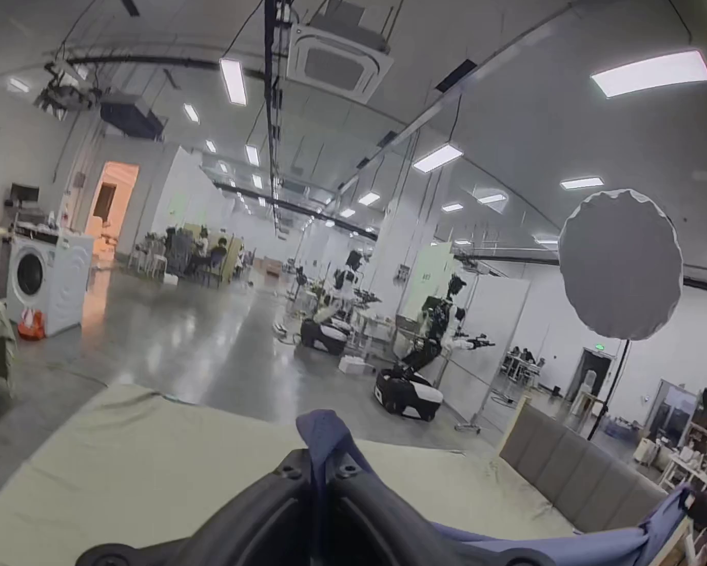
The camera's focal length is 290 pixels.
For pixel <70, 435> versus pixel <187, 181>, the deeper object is pixel <187, 181>.
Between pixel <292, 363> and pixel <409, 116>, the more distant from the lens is pixel <409, 116>.
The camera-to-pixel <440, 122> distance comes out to 612 cm.
